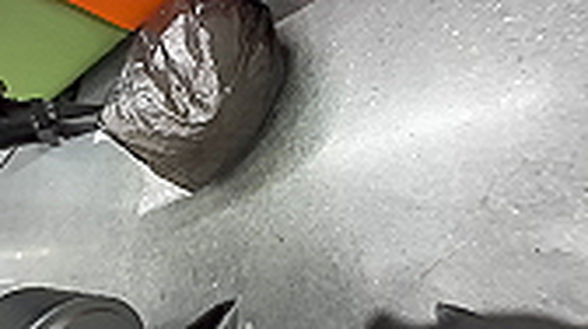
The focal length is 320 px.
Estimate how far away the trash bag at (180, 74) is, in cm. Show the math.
Actual span ≈ 24.1 cm
Endpoints: (130, 49), (264, 116)
Span in the image = √((264 - 130)² + (116 - 49)²) = 150 px
Distance = focal length · actual span / span in the image = 320 · 24.1 / 150 = 51.4 cm
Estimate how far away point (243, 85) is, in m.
0.48
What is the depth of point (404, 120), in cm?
47.7
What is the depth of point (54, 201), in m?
1.17
